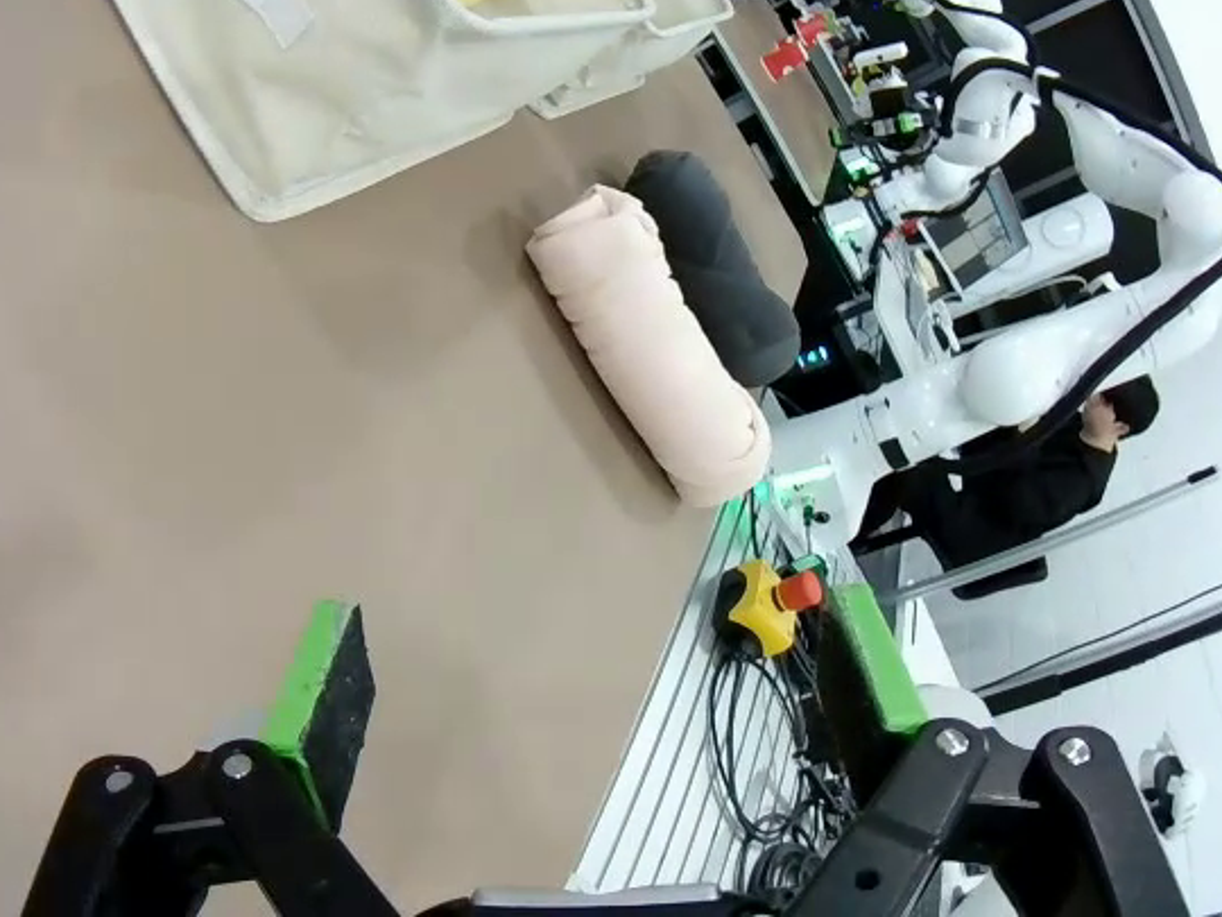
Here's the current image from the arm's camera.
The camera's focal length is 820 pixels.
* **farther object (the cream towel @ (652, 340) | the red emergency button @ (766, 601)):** red emergency button
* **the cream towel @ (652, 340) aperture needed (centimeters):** 7.2
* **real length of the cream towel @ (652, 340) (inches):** 8.4
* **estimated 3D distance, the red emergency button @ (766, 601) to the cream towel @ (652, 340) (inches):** 16.8
